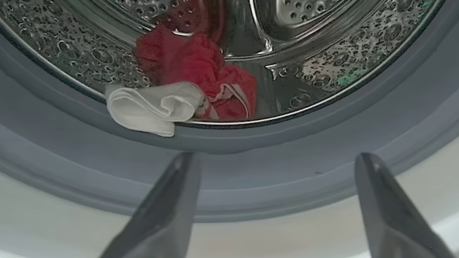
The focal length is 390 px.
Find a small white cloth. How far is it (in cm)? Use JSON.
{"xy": [154, 108], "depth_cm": 24.2}
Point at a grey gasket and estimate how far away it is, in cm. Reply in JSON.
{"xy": [332, 138], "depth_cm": 22.1}
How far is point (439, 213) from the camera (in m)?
0.236
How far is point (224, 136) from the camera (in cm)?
24.3
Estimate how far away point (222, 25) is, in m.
0.503
